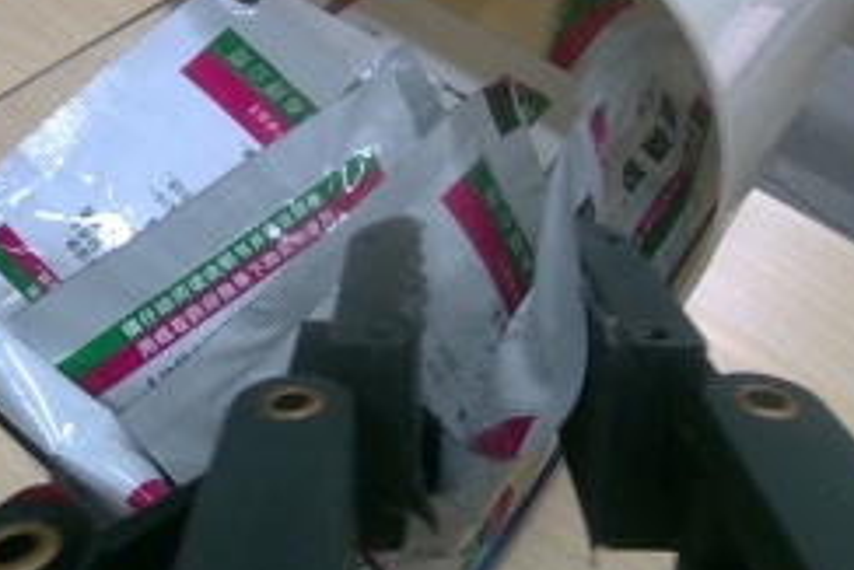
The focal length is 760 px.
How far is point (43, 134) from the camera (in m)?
0.144
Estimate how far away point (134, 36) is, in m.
0.154
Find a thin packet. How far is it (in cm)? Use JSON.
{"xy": [127, 319], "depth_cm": 10.8}
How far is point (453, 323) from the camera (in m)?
0.118
